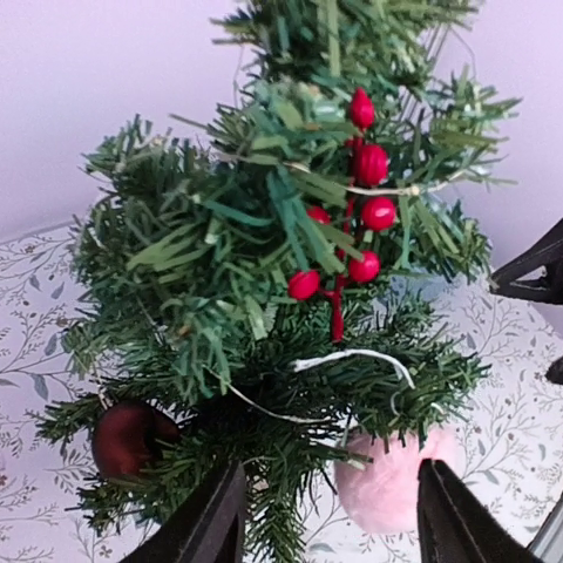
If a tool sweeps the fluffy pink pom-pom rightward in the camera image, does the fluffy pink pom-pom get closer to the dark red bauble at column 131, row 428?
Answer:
no
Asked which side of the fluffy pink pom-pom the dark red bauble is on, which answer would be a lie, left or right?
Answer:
right
